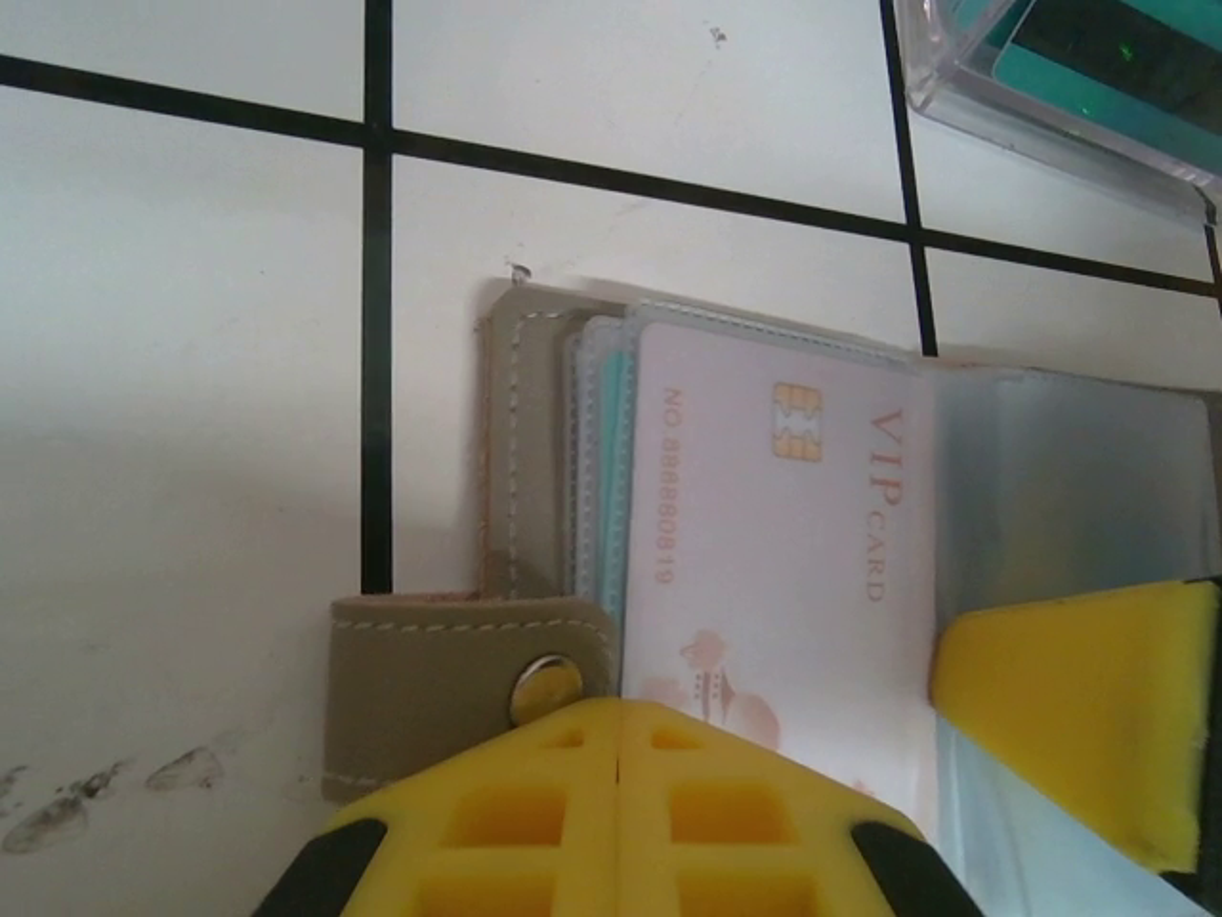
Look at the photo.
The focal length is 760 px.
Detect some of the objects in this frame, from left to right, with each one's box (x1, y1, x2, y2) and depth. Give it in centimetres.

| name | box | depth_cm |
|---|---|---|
| beige leather card holder | [323, 596, 617, 800] | 8.5 |
| beige leather card holder | [479, 287, 624, 598] | 10.8 |
| white VIP card | [622, 323, 938, 839] | 10.6 |
| clear plastic box | [895, 0, 1222, 225] | 15.5 |

